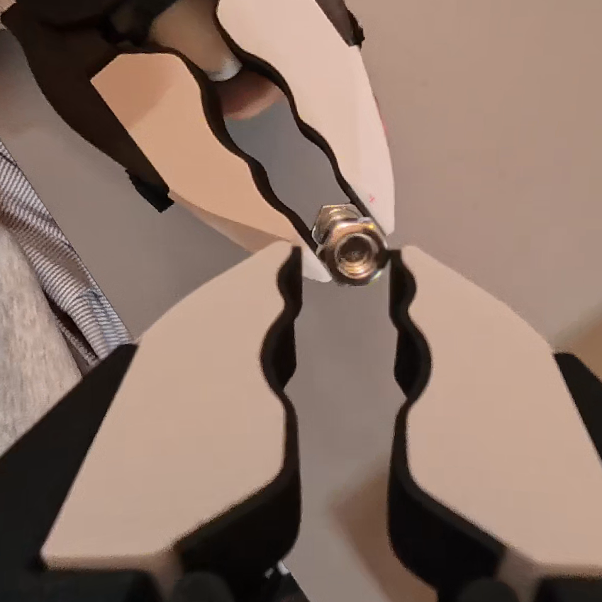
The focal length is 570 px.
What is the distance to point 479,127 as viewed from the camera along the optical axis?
28.8cm

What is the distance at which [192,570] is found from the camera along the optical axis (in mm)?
67

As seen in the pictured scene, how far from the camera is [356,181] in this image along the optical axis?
16.5cm

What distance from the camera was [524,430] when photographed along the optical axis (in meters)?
0.079

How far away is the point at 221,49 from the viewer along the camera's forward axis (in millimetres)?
196

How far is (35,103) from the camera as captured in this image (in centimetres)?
31.0

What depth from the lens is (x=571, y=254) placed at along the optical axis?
0.960 ft

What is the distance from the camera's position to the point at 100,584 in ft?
0.212
